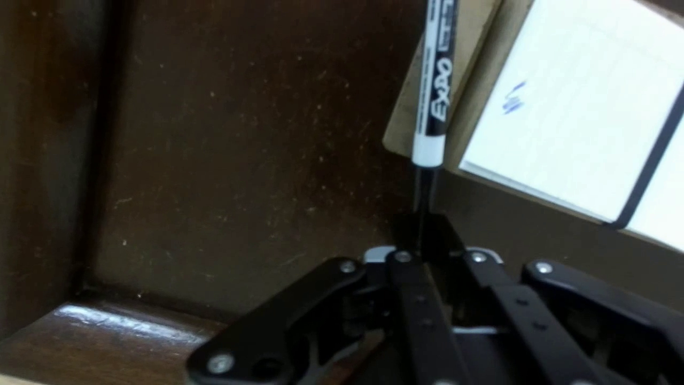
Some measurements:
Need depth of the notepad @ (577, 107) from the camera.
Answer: Roughly 15 cm
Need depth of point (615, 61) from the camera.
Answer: Roughly 14 cm
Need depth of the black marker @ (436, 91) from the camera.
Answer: Roughly 13 cm
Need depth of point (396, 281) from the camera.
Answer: Roughly 11 cm
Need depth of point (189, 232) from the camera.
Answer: Roughly 18 cm
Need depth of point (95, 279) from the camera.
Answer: Roughly 19 cm
